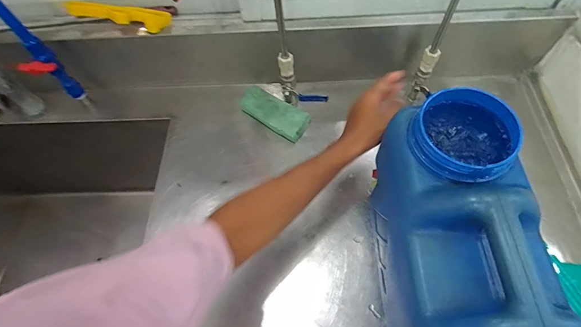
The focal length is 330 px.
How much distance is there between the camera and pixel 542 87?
27.20 inches

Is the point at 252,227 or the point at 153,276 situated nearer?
the point at 153,276

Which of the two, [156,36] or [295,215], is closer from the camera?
[295,215]

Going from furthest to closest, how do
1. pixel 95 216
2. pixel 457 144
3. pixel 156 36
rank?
pixel 95 216 > pixel 156 36 > pixel 457 144

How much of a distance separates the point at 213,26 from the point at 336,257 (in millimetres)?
485

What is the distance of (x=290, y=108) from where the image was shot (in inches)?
27.03

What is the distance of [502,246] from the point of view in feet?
1.01

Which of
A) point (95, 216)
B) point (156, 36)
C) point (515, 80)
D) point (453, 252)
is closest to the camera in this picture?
point (453, 252)

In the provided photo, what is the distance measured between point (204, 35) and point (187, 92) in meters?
0.19

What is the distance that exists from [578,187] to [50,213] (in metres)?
1.37

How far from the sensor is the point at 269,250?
0.58m

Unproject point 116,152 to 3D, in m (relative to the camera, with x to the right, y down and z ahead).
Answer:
(-0.535, -0.034, 1.024)

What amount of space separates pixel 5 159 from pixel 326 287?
0.93 meters

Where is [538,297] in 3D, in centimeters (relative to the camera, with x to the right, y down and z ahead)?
(21.2, 11.5, 28.0)

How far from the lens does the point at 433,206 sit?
359 millimetres

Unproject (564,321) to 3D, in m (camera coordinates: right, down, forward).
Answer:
(0.228, 0.131, 0.273)

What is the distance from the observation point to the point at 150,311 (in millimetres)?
257

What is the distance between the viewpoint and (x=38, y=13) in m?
0.67

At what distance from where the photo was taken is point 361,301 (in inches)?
20.87

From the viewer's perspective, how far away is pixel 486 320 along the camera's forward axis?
0.948 feet

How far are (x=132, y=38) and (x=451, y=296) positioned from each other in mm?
663

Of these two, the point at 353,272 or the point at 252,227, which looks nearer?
the point at 252,227

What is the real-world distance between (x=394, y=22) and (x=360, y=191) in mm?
331
